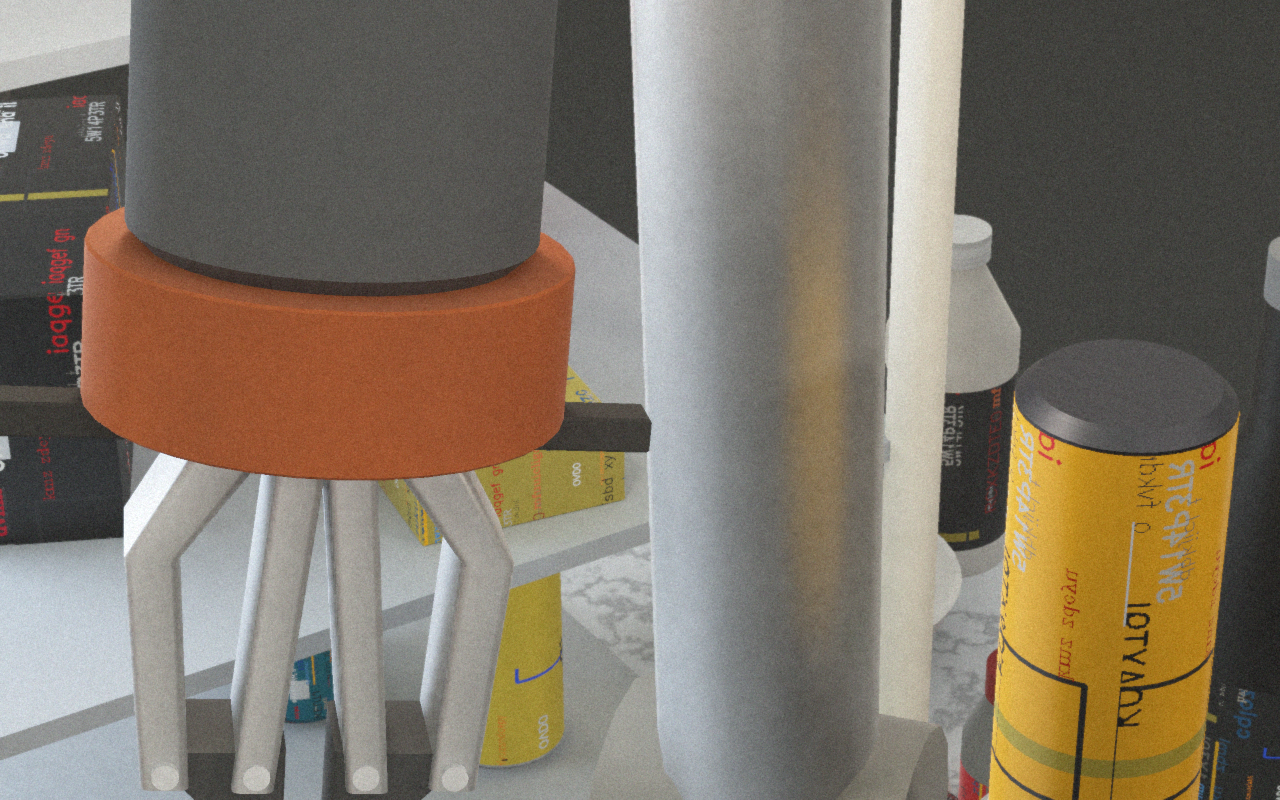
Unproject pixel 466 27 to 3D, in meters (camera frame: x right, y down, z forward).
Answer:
(-0.026, -0.056, 0.425)

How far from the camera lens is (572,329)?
3.531 feet

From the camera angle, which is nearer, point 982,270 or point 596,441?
point 596,441

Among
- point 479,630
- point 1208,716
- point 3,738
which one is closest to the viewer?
point 479,630

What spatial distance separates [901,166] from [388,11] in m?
0.545

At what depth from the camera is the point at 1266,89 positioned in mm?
3792

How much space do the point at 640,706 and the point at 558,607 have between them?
0.326 metres

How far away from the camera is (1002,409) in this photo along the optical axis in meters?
1.292

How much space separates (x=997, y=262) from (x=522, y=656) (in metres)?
2.250

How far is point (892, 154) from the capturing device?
11.858ft

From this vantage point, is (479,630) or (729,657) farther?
(729,657)

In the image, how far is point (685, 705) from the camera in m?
0.796

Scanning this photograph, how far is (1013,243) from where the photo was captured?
3384 mm

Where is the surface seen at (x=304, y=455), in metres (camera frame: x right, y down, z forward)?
(-0.051, 0.008, 0.431)

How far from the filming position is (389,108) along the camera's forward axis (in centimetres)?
42.3

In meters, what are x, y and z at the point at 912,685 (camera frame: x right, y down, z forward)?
(0.100, 0.105, 1.044)

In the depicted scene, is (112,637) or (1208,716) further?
(1208,716)

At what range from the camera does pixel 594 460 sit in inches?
37.49

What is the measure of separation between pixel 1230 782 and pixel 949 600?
0.252 meters

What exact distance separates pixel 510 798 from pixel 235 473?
725mm

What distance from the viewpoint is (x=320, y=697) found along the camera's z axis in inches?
47.34

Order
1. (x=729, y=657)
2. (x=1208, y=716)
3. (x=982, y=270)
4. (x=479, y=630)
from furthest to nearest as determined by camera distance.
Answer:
(x=982, y=270), (x=1208, y=716), (x=729, y=657), (x=479, y=630)

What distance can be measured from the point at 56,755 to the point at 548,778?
208 mm
